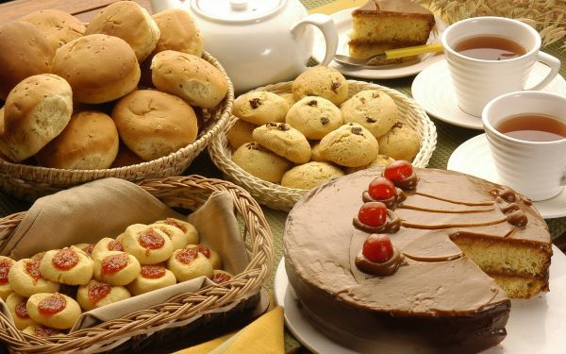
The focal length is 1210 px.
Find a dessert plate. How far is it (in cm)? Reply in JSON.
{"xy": [372, 73], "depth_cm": 138.4}
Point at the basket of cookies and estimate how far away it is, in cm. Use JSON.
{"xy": [318, 134], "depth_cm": 121.8}
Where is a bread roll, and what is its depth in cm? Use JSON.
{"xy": [97, 68], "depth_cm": 114.8}
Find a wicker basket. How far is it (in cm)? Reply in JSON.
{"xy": [290, 193], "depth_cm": 116.0}
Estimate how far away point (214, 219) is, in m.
1.107
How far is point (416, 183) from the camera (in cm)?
110.0
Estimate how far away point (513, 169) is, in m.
1.144
